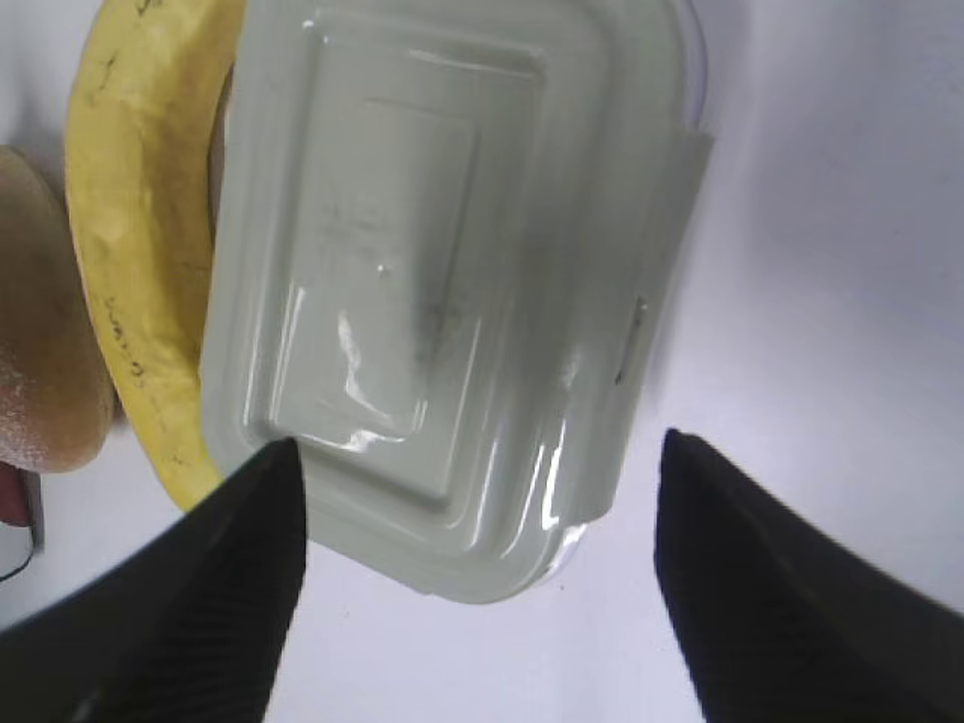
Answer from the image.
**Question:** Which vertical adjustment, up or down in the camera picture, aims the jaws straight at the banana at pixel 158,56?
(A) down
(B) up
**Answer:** B

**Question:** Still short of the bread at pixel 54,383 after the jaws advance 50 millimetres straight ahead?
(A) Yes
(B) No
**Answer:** A

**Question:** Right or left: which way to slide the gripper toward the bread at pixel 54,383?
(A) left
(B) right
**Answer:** A

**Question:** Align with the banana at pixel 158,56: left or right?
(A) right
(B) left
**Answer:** B

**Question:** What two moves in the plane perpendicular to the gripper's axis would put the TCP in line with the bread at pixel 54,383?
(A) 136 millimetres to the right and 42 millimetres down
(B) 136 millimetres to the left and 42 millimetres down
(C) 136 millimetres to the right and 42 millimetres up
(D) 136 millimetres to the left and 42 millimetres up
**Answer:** B

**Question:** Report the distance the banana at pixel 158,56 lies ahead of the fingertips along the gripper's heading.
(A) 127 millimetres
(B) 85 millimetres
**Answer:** A

